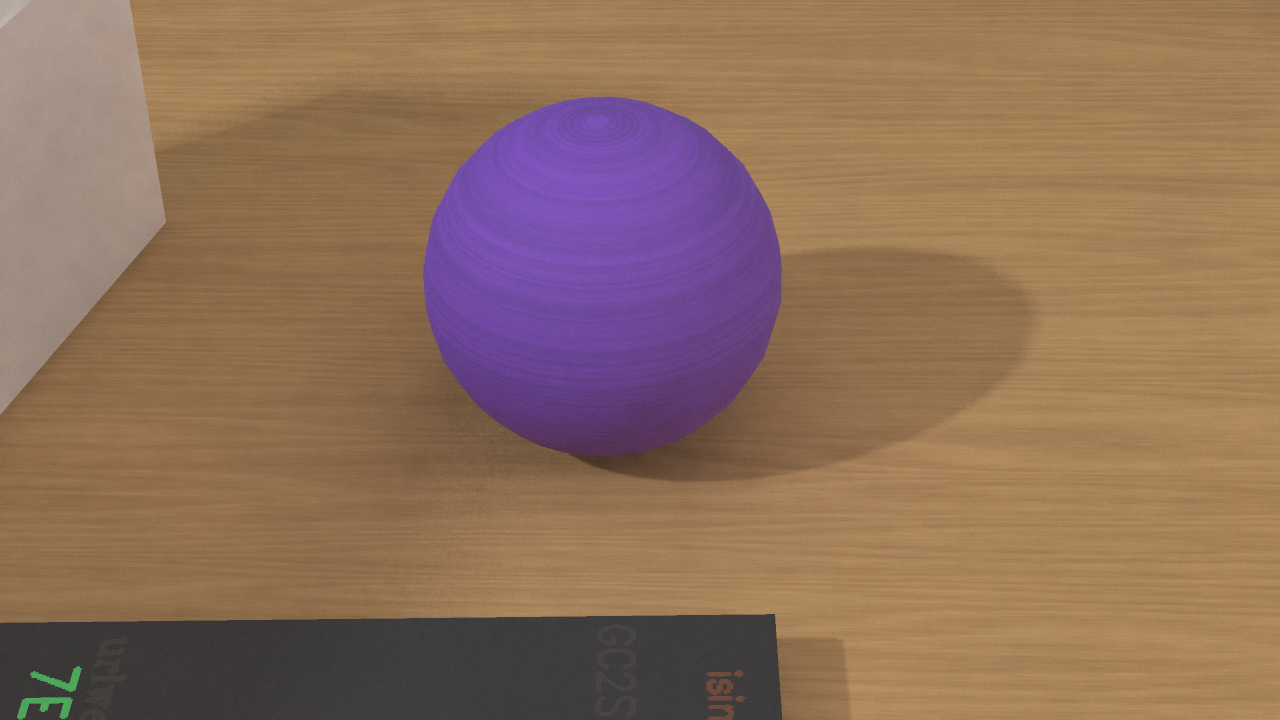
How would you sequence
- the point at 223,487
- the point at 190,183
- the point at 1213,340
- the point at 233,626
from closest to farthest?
the point at 233,626, the point at 223,487, the point at 1213,340, the point at 190,183

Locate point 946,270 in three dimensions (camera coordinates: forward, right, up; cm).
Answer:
(48.2, 6.5, 1.9)

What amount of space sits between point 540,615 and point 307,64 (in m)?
0.21

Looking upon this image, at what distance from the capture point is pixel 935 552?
40.8cm

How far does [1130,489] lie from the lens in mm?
422

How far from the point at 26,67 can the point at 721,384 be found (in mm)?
148

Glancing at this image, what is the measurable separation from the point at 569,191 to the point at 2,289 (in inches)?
4.78

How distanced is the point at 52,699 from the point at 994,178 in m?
0.25

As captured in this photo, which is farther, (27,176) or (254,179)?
(254,179)

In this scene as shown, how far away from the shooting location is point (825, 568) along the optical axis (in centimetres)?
40.5

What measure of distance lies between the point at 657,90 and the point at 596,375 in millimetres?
168

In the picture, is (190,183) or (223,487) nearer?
(223,487)

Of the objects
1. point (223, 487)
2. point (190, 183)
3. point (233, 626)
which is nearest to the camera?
point (233, 626)

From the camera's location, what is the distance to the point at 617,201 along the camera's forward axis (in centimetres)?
39.1

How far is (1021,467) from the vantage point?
1.402 ft

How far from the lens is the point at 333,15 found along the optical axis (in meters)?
0.58

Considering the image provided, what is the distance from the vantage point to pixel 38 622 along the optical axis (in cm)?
38.0

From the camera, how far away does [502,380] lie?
1.315 feet

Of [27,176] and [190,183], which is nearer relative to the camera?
[27,176]

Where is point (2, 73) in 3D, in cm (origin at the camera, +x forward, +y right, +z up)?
(42.6, -12.0, 5.4)

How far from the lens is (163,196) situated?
1.679 feet

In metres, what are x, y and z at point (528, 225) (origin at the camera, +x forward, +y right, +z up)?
(0.392, -0.019, 0.023)
